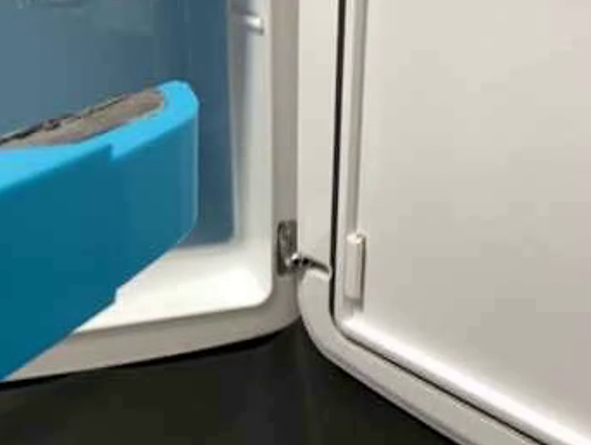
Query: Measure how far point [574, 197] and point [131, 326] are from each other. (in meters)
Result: 0.244 meters
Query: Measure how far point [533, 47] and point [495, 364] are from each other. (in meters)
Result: 0.140 meters
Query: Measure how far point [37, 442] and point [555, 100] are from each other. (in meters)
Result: 0.287 meters
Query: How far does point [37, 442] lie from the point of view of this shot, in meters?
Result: 0.372 meters
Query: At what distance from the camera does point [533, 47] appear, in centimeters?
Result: 29.5 centimeters
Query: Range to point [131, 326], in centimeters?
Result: 42.4 centimeters
